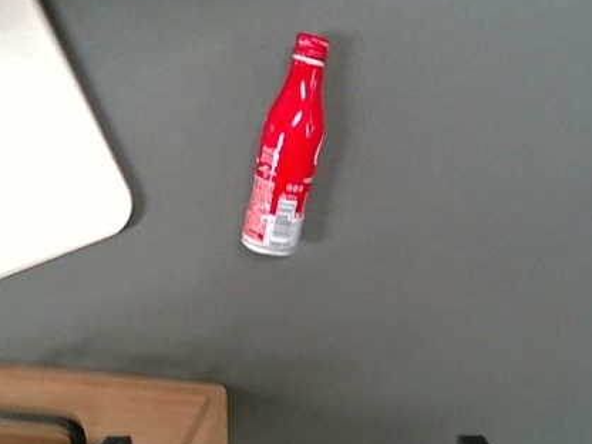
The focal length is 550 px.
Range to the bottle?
Approximately 452 millimetres.
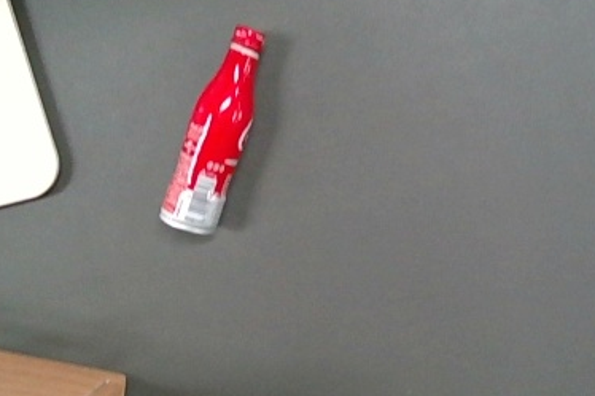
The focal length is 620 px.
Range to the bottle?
Approximately 543 millimetres.
